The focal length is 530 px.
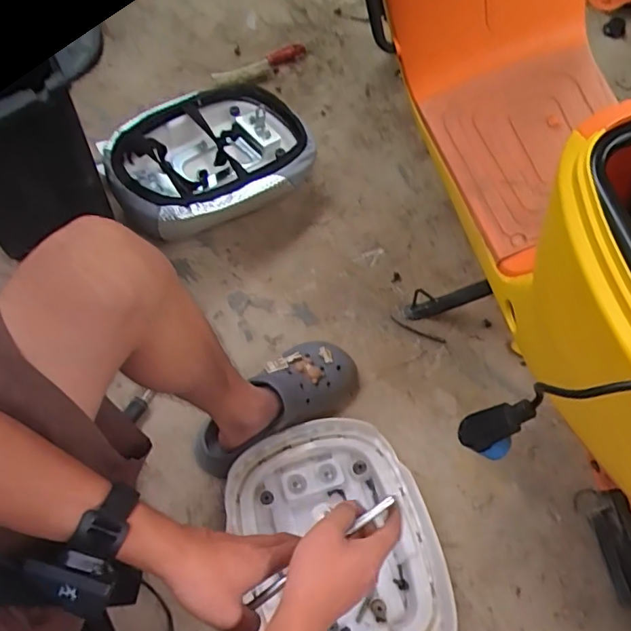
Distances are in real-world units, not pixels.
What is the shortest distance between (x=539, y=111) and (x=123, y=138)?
0.638 metres

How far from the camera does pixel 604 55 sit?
126.2 cm

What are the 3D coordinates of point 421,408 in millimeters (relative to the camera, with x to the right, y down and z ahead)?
(168, 147, 841)

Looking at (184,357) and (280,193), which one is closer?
(184,357)

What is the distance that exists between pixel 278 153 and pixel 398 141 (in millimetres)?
276

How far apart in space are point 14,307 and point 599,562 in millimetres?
810

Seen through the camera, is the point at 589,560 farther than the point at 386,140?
No

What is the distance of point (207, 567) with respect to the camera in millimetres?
427

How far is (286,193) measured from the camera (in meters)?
0.927

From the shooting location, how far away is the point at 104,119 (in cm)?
104.8

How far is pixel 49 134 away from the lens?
75.6 cm

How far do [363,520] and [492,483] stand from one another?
396mm

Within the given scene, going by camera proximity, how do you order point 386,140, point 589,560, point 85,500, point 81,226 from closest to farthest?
point 85,500
point 81,226
point 589,560
point 386,140

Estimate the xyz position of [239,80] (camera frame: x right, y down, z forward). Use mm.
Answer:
(-153, -470, 1065)

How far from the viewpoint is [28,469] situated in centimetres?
37.8

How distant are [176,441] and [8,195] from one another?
0.474 meters

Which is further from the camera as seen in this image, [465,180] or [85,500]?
[465,180]

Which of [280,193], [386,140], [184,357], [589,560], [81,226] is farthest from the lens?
[386,140]

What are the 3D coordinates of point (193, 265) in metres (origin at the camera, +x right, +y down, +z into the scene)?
(-0.212, -0.086, 0.921)

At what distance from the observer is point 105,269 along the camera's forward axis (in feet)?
1.385

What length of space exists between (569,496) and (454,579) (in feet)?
0.720

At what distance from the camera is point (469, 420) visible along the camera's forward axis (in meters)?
0.457

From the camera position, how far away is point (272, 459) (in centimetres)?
78.4
